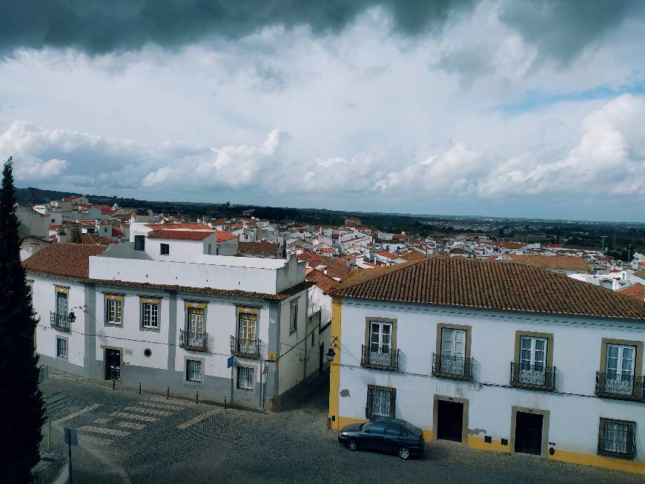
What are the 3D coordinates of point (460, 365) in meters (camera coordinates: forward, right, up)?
(20.34, 5.45, -4.90)

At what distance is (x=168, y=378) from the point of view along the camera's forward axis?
25641 millimetres

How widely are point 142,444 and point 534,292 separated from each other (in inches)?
655

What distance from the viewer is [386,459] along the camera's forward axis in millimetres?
19219

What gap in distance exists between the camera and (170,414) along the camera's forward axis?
2316 centimetres

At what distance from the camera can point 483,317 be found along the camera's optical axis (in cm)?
2006

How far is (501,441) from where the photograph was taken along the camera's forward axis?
20125mm

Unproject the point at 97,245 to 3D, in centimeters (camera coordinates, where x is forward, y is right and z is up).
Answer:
(3250, -1426, -21)

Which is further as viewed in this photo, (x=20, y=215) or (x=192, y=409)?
(x=20, y=215)

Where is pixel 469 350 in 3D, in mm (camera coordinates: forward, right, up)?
(20266, 5815, -4262)

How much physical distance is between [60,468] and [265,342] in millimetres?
9329

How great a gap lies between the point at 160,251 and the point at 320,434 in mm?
14646

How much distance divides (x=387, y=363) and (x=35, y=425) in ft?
42.1

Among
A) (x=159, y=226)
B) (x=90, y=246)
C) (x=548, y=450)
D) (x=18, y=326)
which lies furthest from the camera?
(x=159, y=226)

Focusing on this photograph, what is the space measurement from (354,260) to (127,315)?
42976mm

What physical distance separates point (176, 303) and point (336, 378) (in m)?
8.84

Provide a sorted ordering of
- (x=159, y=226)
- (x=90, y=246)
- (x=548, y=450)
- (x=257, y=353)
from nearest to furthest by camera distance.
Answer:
(x=548, y=450), (x=257, y=353), (x=90, y=246), (x=159, y=226)

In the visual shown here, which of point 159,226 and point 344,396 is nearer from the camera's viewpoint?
point 344,396

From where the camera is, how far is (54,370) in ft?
94.8

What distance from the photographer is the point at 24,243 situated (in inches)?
1308

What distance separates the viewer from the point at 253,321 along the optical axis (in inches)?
947

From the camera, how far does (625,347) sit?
61.6ft

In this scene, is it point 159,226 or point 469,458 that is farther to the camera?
point 159,226
